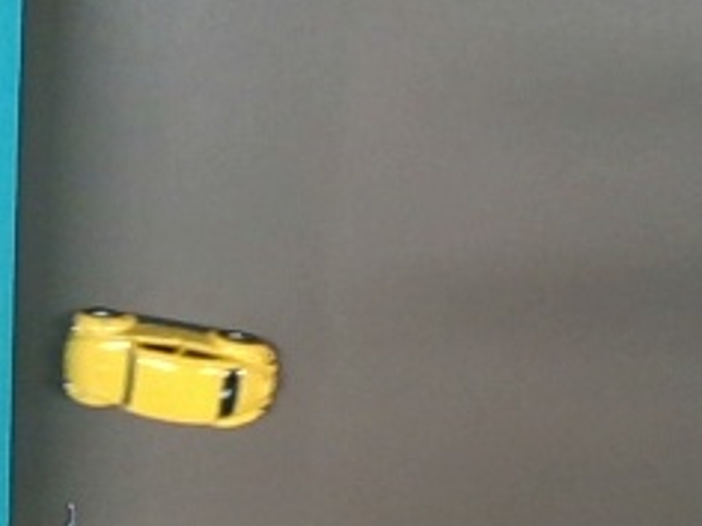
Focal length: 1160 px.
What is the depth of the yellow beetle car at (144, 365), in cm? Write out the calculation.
Real span ≈ 10.6 cm
Endpoints: (67, 353), (275, 388)
Span in pixels = √((275 - 67)² + (388 - 353)²) = 211 px
Distance from the camera = focal length × real span / span in pixels = 1160 × 10.6 / 211 = 58.3 cm
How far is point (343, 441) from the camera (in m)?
0.608
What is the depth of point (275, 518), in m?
0.621
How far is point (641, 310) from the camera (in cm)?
58.4
